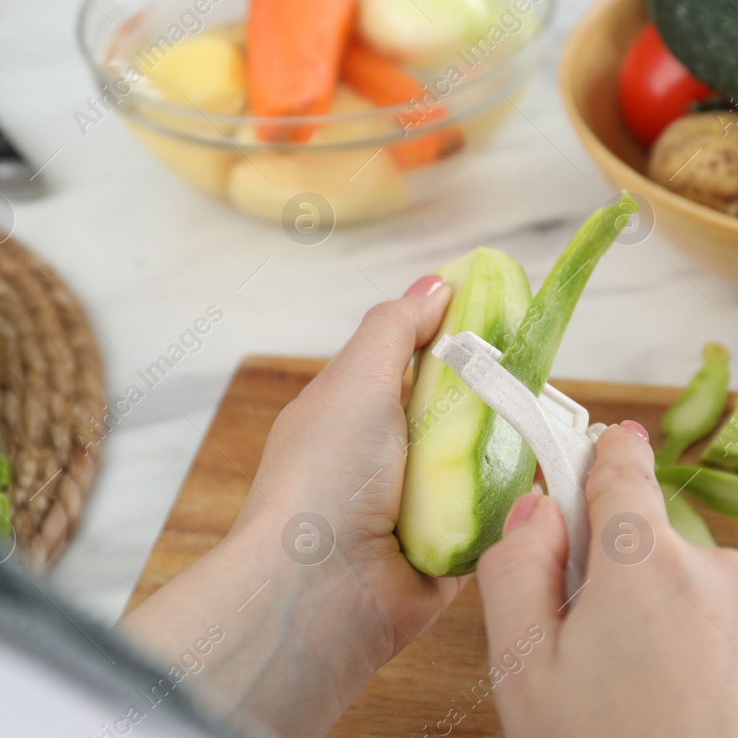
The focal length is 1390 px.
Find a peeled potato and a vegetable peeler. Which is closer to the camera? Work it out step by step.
Peeled potato: pixel (325, 170), depth ≈ 73.8 cm
Vegetable peeler: pixel (540, 432), depth ≈ 52.5 cm
Comparison: 52.5 < 73.8
Closer to the camera: vegetable peeler
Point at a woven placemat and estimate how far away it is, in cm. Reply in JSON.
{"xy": [12, 361], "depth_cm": 71.6}
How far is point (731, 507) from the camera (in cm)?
62.6
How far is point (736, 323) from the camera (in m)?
0.732
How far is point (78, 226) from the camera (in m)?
0.829
